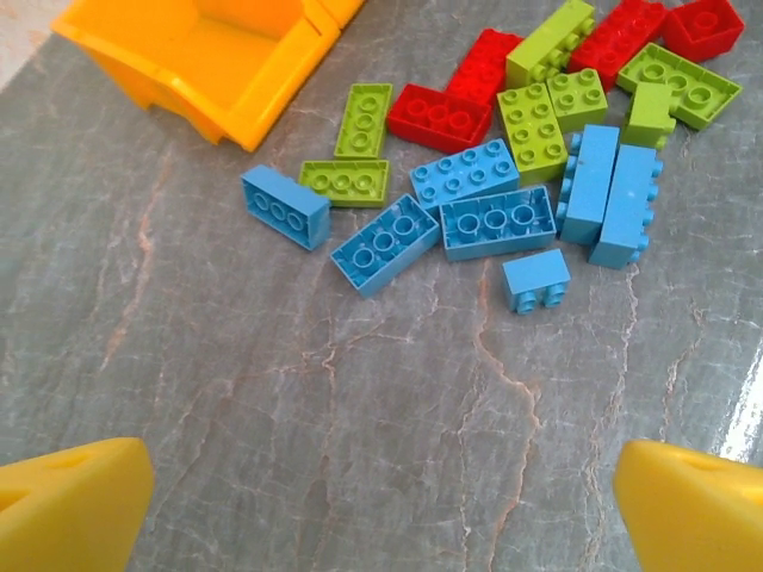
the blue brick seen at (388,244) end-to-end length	6.5 centimeters
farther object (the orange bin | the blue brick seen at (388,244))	the orange bin
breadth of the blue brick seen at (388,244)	3.6 centimeters
